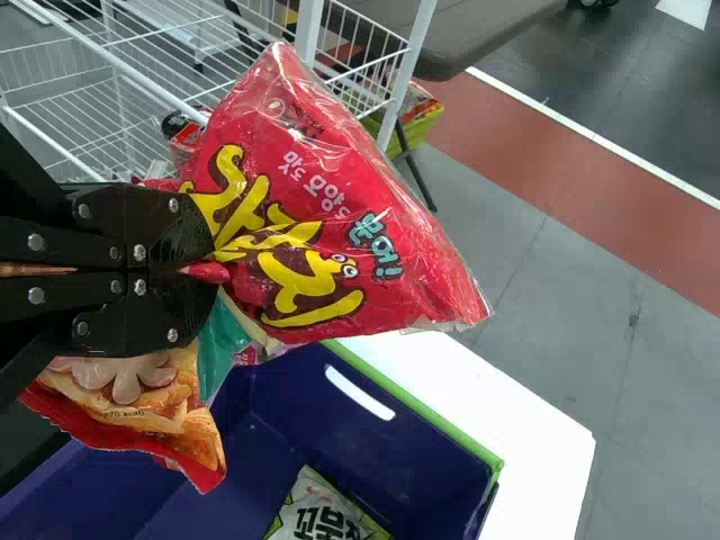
Please report the distance between the lens and pixel (x=240, y=225).
A. 37.9 cm
B. 78.7 cm
C. 18.2 cm
C
Pixel (x=365, y=203) is how far from the camera?
A. 17.4 cm
B. 25.6 cm
C. 37.6 cm
D. 11.9 cm
A
depth from camera for pixel (x=342, y=185)
A. 11.8 cm
B. 26.3 cm
C. 17.6 cm
C
Give the 3D distance separating pixel (x=222, y=200) and pixel (x=240, y=225).
1.3 cm
